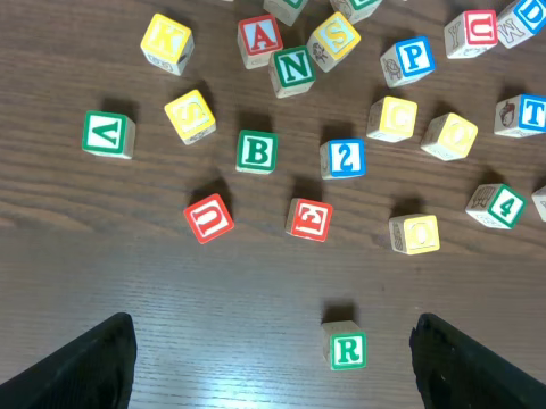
(1) To centre the yellow cube at [189, 113] in the photo, should the yellow cube at [189, 113] be slid right or left, as seen from the camera?
Solution: Right.
(2) When the yellow cube at [189, 113] is dragged toward the photo's centre, which side of it leads, left or right?
Solution: Right.
